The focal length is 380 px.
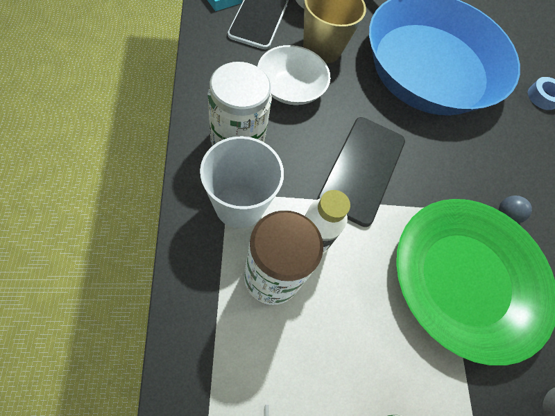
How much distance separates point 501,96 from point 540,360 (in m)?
0.360

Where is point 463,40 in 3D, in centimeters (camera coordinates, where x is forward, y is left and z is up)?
(65.0, -31.9, 28.7)

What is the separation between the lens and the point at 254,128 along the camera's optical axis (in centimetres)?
43.8

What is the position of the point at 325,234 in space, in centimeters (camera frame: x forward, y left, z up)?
(39.3, -5.0, -2.8)

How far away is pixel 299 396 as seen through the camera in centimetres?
39.5

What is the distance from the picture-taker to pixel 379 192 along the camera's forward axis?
0.500m

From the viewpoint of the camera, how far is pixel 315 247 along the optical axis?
0.335 m

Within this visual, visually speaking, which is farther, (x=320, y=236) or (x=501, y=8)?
(x=501, y=8)

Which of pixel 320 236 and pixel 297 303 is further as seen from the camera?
pixel 297 303

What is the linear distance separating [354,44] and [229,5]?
21.3cm

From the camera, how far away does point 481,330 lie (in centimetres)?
44.3

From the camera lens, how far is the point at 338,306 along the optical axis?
439mm

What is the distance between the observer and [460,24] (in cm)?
64.3

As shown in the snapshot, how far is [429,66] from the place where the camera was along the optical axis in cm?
61.6

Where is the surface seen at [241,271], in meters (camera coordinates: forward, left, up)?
(0.442, 0.042, -0.074)

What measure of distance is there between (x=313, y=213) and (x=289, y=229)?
0.059 metres

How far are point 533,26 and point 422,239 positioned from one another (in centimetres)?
52.2

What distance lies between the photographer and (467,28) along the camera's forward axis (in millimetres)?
641

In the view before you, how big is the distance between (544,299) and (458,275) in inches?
3.93

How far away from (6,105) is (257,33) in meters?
1.431

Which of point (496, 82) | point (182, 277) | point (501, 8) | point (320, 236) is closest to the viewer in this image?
point (320, 236)

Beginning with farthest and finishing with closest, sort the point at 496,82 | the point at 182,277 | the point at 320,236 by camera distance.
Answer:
the point at 496,82
the point at 182,277
the point at 320,236
